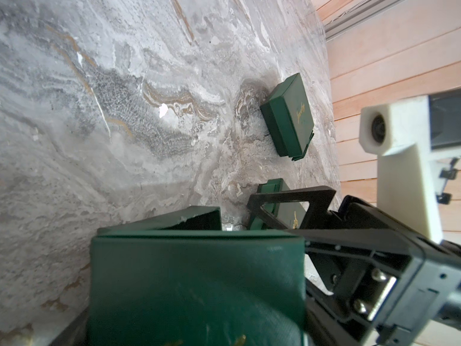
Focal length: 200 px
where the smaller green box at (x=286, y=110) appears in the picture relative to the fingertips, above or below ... above
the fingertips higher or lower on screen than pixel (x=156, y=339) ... higher
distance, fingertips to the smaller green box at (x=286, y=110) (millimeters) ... 239
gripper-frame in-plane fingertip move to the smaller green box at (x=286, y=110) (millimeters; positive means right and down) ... [108, -50]
